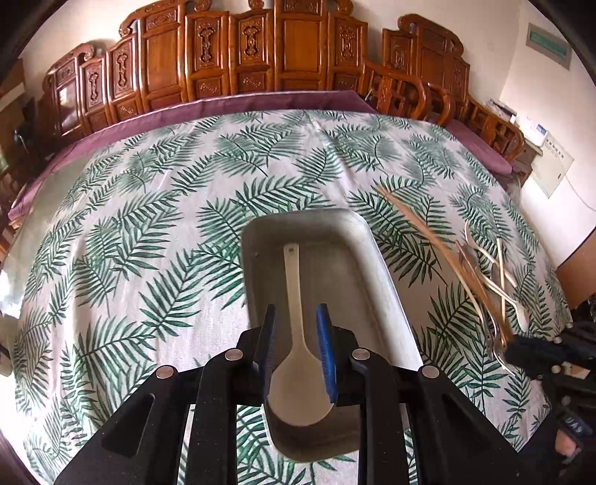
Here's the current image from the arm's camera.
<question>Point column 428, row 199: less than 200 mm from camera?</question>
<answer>Nope.</answer>
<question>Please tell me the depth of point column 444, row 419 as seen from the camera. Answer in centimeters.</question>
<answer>4.6 cm.</answer>
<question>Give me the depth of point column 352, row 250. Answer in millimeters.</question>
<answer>251 mm.</answer>
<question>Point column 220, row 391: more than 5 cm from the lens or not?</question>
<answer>Yep.</answer>
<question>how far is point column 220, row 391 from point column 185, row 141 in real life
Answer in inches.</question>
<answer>19.1 in.</answer>
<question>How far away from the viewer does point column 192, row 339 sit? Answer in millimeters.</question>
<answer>196 mm.</answer>
